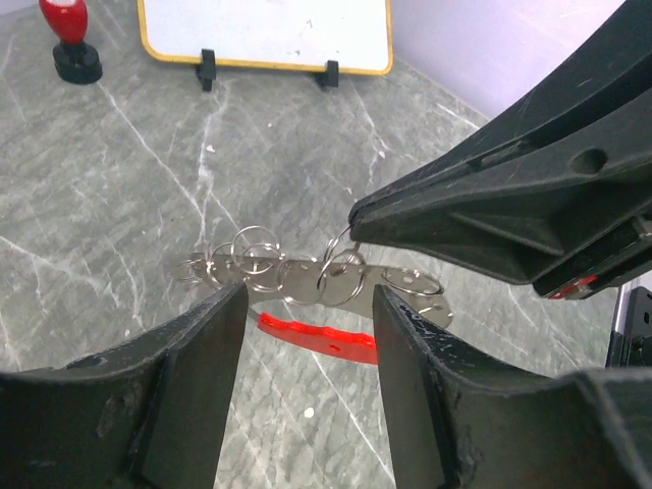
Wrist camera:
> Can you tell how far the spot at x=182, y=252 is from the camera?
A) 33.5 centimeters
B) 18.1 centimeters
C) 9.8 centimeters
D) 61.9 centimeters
A
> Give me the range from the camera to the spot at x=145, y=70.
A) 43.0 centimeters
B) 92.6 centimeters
A
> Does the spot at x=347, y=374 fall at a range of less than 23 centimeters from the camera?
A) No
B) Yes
A
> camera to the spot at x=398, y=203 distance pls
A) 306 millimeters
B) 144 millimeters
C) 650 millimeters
B
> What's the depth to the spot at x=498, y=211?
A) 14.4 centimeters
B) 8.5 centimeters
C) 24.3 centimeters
A
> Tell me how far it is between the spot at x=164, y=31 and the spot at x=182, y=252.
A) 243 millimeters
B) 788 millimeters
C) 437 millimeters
A
